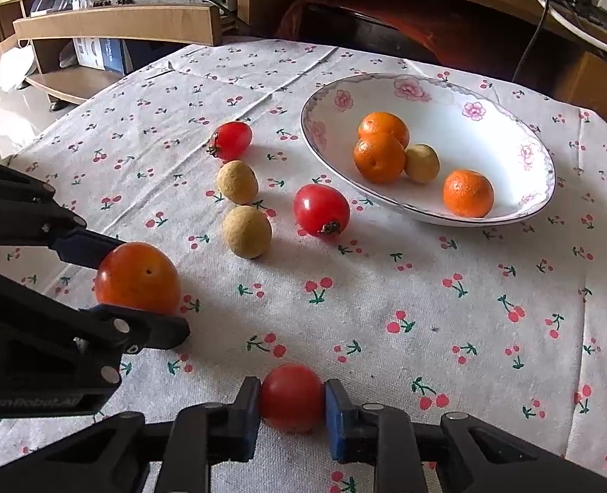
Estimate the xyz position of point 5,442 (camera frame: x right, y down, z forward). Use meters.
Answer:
(-0.154, 0.095, 0.135)

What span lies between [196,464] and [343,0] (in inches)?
21.47

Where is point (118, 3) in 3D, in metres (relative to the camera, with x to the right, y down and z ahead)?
(-0.307, -0.433, 0.518)

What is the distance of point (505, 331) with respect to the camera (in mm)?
184

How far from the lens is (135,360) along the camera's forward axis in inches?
6.79

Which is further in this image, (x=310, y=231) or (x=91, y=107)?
(x=91, y=107)

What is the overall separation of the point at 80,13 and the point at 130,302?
2.178ft

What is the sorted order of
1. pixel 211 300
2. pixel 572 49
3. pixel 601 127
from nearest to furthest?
1. pixel 211 300
2. pixel 601 127
3. pixel 572 49

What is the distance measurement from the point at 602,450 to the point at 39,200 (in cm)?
31.2

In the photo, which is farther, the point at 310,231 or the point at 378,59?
the point at 378,59

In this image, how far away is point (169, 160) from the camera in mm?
277

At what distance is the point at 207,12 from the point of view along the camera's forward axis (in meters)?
0.410

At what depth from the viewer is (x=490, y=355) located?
6.90 inches

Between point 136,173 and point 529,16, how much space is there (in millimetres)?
399

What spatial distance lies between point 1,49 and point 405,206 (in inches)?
51.84

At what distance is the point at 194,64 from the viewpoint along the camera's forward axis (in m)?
0.399

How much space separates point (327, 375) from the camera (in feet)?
0.556

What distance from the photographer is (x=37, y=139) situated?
30.6 centimetres

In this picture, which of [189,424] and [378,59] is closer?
[189,424]

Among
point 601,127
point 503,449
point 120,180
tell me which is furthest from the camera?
point 601,127

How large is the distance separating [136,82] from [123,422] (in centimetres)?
39.6

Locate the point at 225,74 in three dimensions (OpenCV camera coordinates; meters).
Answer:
(-0.080, -0.185, 0.377)

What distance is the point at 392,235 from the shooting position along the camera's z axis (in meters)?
0.229
